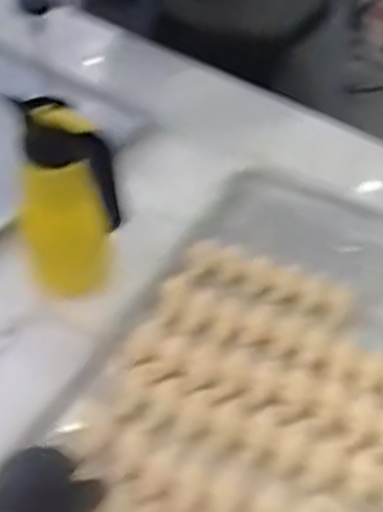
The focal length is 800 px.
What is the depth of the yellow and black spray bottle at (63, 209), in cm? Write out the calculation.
Opposite edges: (55, 97), (77, 298)
Physical size ≈ 21.8 cm
Apparent size = sqrt((77 - 55)^2 + (298 - 97)^2) = 202 px
Distance from the camera = focal length * physical size / apparent size = 800 * 21.8 / 202 = 86.3 cm
